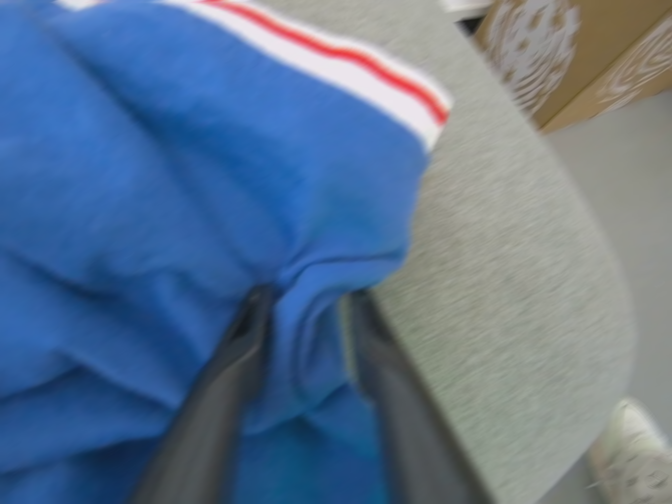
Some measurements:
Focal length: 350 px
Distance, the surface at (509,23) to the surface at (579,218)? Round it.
61 cm

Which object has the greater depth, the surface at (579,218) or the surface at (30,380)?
the surface at (579,218)

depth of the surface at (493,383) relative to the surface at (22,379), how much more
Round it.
6 cm

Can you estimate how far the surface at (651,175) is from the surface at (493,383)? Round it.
81 cm

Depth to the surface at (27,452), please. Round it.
7 cm

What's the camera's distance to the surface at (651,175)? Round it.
70 cm

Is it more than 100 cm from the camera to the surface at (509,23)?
no

